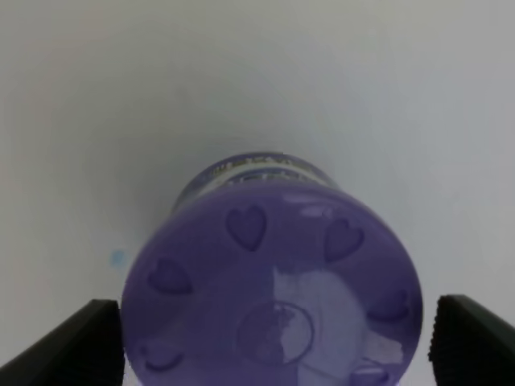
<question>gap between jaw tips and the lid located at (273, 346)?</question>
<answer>The lid located at (273, 346) lies roughly 1.2 cm from the fingertips.</answer>
